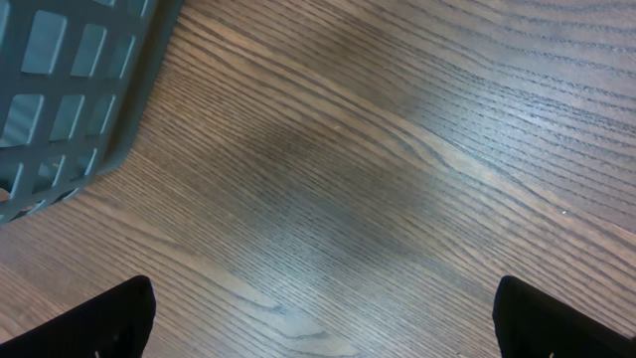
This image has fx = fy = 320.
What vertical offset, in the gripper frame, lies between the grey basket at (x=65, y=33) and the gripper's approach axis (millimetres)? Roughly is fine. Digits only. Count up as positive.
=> 68
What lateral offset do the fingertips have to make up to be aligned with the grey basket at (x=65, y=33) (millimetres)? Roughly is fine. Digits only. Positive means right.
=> -114
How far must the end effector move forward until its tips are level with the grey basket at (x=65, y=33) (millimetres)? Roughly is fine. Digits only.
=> 87
